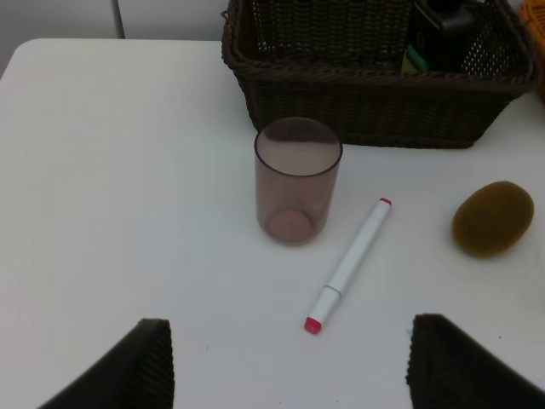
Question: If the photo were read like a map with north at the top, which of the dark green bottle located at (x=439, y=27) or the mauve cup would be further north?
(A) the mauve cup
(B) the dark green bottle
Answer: B

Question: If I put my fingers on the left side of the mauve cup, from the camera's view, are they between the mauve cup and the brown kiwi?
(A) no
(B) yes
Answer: A

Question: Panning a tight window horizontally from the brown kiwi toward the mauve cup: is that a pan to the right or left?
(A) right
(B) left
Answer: B

